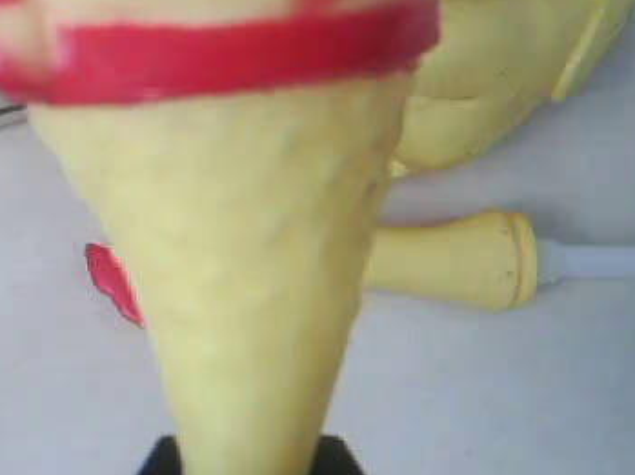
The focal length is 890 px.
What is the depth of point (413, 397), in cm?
35.6
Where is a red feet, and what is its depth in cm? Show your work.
Location: (102, 268)
Edge pixels: (94, 244), (126, 317)
Apparent size = √((126 − 94)² + (317 − 244)²) = 80 px
True size ≈ 3.0 cm
Depth = focal length × true size ÷ apparent size = 890 × 3.0 ÷ 80 = 33.4 cm
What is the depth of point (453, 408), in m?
0.36
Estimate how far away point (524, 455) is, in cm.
36.0
